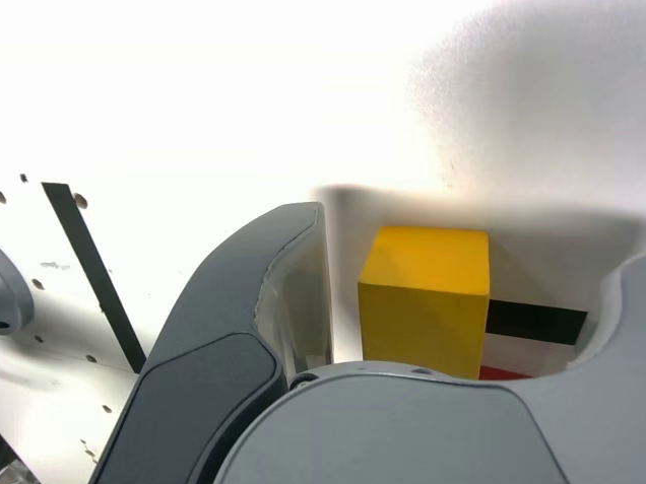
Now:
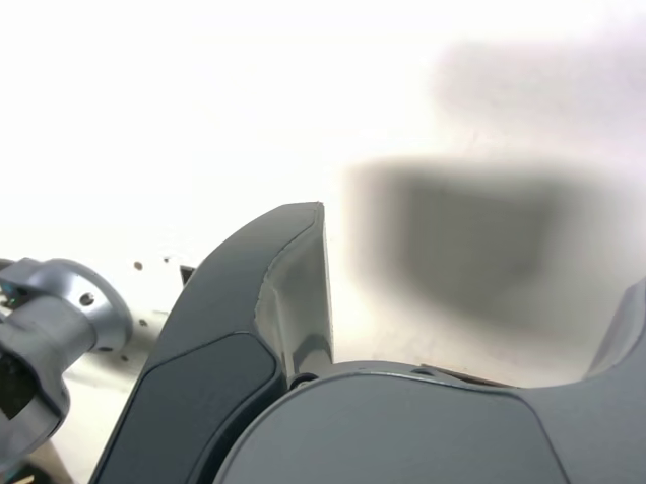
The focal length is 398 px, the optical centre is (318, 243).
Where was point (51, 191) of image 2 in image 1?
out of view
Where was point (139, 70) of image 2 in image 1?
out of view
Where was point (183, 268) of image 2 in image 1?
[46, 185]
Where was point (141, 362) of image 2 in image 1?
[60, 343]
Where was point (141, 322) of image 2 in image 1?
[35, 283]
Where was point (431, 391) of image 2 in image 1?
on the gripper
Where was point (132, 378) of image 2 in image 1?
[56, 365]
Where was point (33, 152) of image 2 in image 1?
out of view
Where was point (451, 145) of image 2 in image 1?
out of view
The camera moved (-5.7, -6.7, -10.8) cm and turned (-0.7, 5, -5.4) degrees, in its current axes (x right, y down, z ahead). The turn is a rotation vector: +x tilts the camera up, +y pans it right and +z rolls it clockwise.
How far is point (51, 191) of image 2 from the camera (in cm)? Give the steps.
Same point in image 1: out of view, so can't triangulate
Estimated depth: about 31.0 cm
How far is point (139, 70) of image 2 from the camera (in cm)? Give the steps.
Same point in image 1: out of view, so can't triangulate
Estimated depth: about 23.6 cm
